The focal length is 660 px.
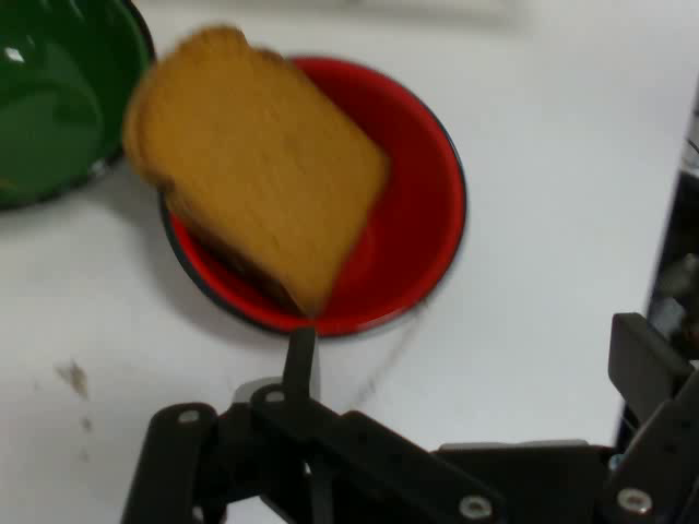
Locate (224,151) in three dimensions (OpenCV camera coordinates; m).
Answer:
(-0.063, -0.055, 0.330)

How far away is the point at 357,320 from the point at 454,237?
0.068 meters

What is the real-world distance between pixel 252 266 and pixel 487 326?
0.144m

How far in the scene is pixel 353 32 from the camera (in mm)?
437

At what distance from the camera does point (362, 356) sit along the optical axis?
37.0 cm

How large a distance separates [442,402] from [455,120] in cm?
18.1

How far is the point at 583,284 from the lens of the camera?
40.7cm

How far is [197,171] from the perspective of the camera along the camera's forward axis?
32.2 cm

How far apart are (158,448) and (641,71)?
451mm

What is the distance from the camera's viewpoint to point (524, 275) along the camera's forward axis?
1.320 feet

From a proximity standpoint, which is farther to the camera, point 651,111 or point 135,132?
point 651,111

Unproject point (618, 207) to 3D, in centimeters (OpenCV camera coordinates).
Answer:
(17.2, -3.4, 42.7)

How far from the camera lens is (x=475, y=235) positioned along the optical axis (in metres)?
0.406

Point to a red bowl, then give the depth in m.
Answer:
[416,207], 0.375 m

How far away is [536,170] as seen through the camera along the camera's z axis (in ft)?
1.400

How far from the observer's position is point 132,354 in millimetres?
351

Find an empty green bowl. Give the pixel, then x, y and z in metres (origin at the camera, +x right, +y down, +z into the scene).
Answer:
(55, 97), at (-0.171, -0.095, 0.386)
